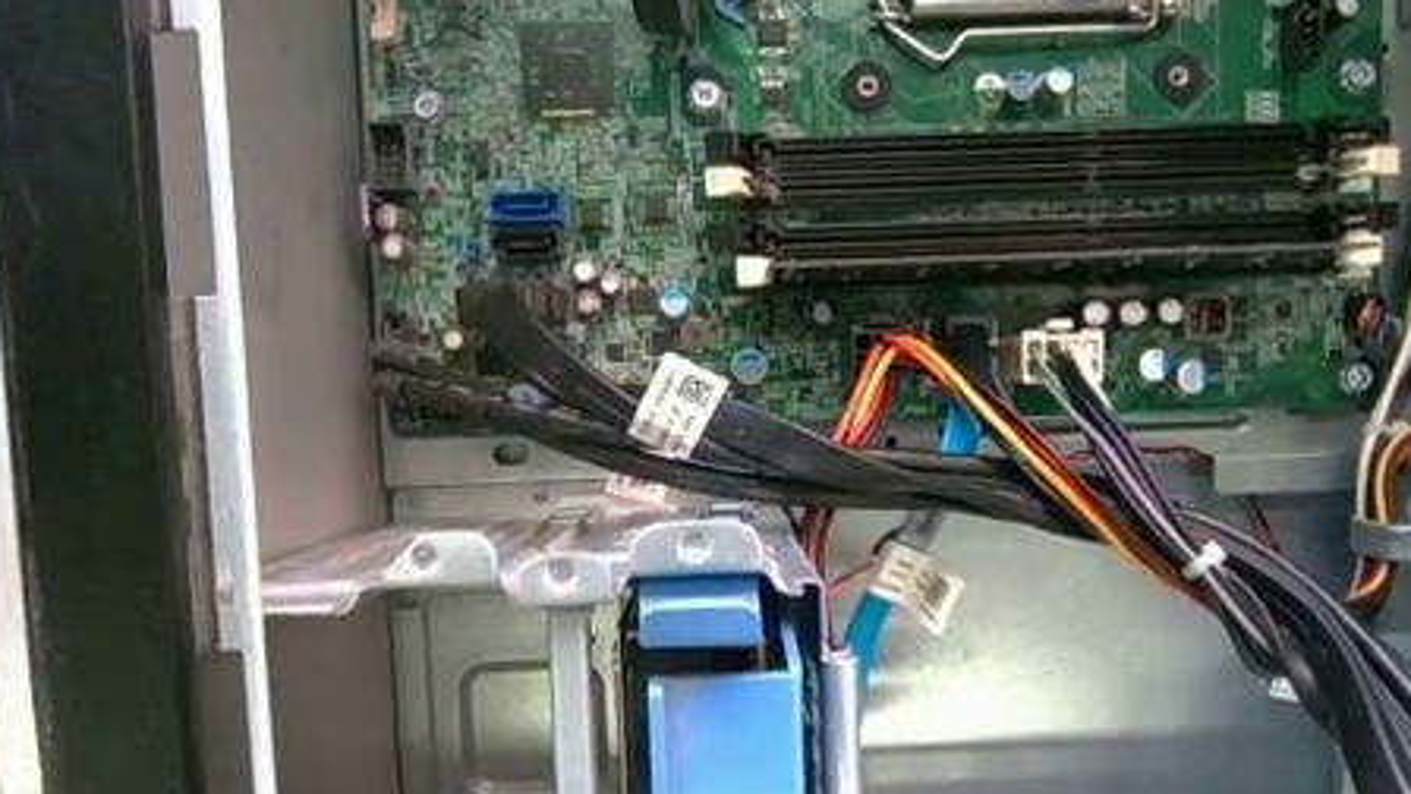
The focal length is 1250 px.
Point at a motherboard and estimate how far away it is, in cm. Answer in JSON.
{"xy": [766, 64], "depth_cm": 29.5}
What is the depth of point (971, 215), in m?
0.294
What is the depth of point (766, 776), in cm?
17.0
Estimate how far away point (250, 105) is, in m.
0.217
